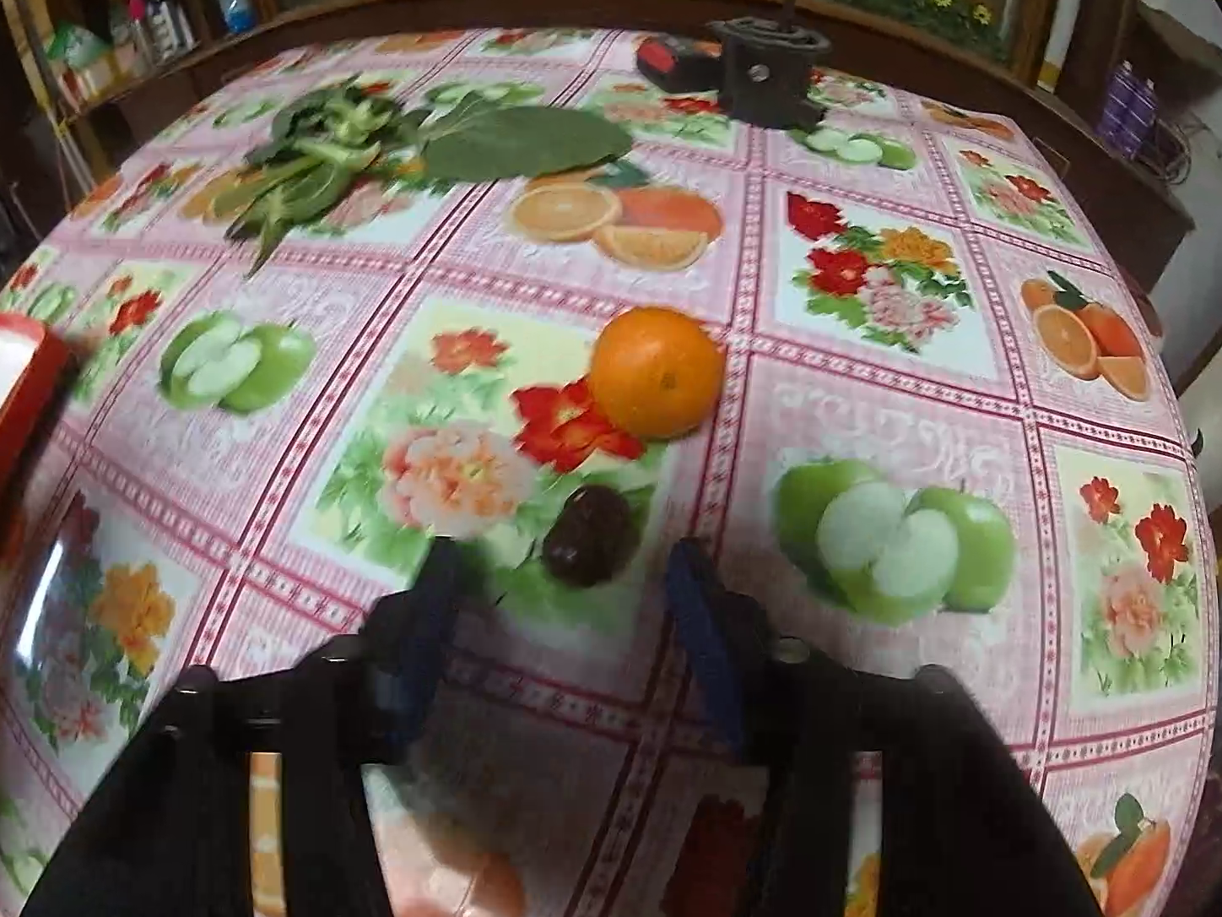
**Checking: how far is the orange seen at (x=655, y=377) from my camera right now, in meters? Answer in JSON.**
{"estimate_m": 0.125}

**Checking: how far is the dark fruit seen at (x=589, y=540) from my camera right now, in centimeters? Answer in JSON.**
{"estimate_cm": 11.4}

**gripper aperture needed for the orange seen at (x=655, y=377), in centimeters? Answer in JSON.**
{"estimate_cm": 3.5}

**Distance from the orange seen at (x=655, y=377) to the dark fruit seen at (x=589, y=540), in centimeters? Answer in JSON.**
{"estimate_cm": 4.3}

